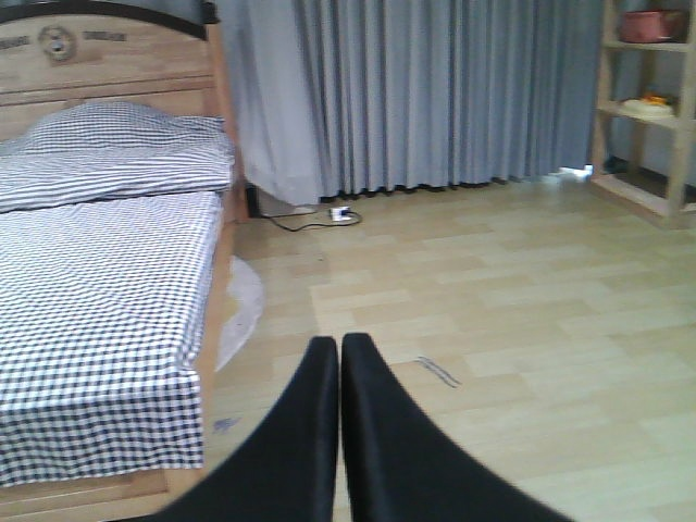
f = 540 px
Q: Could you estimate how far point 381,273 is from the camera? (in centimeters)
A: 209.6 cm.
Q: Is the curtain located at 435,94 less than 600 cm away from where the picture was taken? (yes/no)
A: Yes.
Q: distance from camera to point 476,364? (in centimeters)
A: 153.4 cm.
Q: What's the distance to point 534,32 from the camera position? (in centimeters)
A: 301.8 cm.
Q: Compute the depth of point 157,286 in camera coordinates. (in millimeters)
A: 1070 mm.
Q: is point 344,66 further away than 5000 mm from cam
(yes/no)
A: No.
